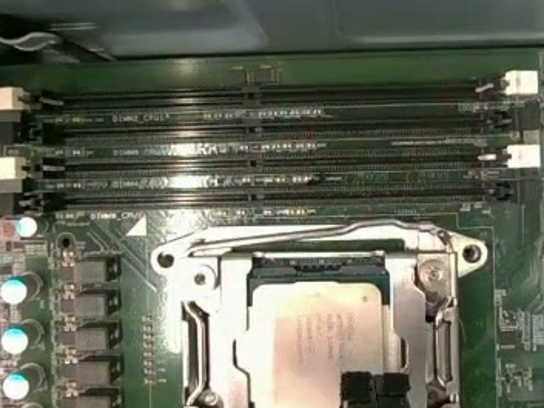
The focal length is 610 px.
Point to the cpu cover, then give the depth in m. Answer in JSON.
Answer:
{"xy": [439, 305], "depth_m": 0.179}

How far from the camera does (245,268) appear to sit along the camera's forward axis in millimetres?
185

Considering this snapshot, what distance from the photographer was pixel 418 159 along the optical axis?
0.182 m

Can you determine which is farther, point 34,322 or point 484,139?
point 34,322

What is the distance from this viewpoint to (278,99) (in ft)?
0.613

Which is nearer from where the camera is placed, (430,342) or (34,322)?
(430,342)

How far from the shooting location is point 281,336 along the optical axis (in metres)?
0.184

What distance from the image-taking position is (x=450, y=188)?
7.12 inches

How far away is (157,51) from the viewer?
0.631 feet

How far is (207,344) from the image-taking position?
7.50 inches

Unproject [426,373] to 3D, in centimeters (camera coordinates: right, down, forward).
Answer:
(4.5, 5.0, 18.0)

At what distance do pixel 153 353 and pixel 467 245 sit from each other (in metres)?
0.102

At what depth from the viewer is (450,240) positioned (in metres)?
0.181

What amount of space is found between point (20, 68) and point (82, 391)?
0.338ft

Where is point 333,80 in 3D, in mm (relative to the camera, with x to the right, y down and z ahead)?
(19, -38, 185)

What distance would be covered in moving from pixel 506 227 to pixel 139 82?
122 mm

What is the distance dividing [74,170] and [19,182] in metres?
0.017

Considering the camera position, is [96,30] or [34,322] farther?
[34,322]
